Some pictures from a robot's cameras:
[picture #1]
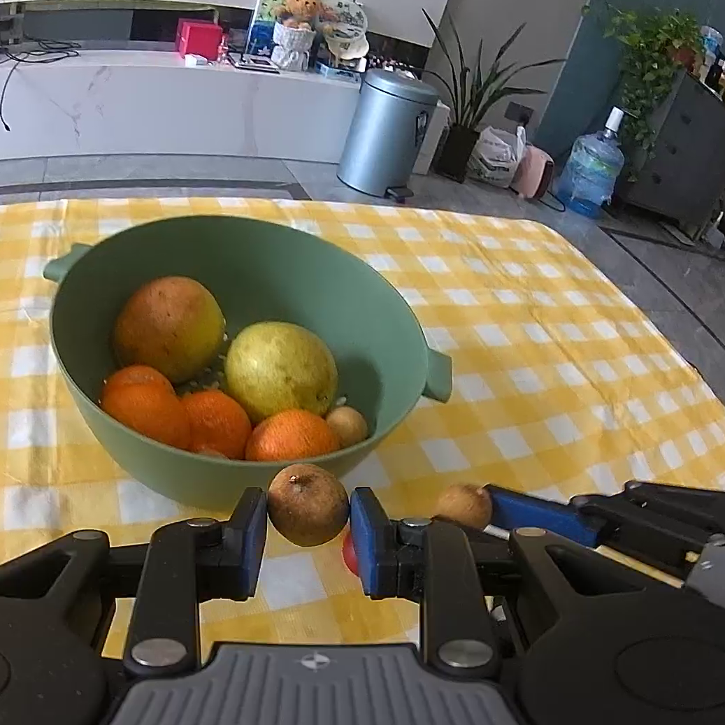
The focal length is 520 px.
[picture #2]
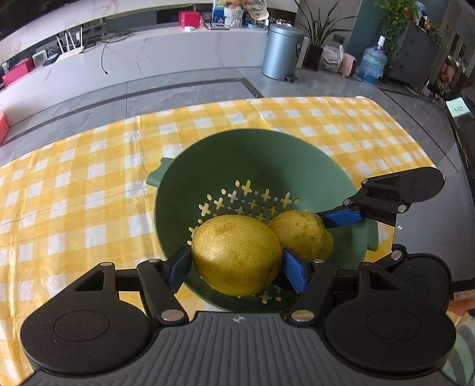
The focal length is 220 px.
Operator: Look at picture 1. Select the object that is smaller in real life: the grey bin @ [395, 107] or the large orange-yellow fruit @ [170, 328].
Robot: The large orange-yellow fruit
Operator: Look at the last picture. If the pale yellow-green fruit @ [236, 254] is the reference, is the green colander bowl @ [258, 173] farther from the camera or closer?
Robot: Farther
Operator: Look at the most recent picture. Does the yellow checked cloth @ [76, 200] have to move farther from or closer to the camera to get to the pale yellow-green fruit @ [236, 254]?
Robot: Closer
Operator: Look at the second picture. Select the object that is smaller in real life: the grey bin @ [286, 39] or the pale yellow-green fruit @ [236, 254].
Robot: The pale yellow-green fruit
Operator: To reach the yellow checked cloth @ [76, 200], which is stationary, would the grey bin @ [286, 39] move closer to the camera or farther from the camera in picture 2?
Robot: Closer
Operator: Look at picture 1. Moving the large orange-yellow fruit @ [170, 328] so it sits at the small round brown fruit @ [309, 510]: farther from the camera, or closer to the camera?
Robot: Closer
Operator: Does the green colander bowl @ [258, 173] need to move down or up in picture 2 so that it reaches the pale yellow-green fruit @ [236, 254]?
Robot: Down
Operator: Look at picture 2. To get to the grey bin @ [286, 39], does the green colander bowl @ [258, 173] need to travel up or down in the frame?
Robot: Up
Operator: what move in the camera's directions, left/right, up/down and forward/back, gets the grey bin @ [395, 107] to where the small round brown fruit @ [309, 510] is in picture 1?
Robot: 9.9 inches left, then 34.2 inches down, then 51.2 inches back
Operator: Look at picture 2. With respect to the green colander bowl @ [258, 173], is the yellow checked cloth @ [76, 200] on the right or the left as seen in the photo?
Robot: Left
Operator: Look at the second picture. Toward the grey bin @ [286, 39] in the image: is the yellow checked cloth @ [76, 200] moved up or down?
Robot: Up
